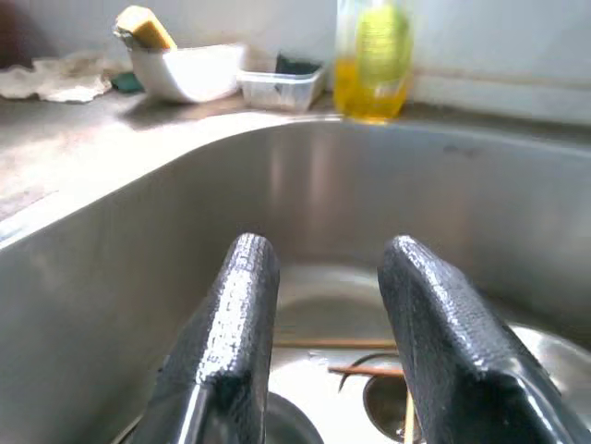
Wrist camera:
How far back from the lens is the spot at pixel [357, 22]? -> Approximately 0.327 m
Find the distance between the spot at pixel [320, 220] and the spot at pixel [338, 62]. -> Approximately 0.162 m
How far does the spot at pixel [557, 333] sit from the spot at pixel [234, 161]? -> Approximately 0.329 m
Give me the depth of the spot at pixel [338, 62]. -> Approximately 0.364 m
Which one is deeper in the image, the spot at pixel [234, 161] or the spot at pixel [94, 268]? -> The spot at pixel [234, 161]
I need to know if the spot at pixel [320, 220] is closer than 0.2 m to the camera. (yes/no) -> No
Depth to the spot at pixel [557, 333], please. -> Approximately 0.335 m
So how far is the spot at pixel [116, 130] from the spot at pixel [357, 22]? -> Approximately 0.242 m
